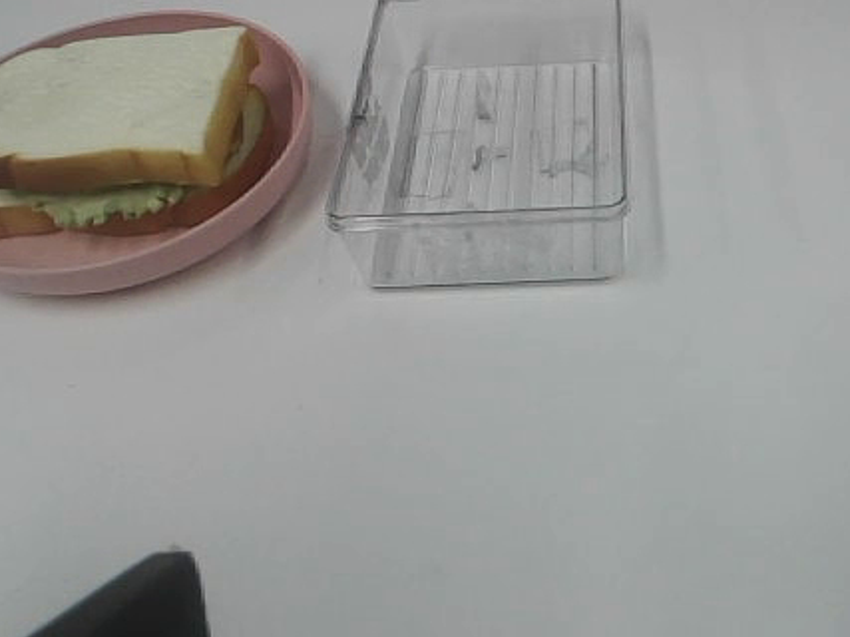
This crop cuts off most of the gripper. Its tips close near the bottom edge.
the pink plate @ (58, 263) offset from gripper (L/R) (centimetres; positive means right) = -23.6
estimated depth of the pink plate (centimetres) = 47.5
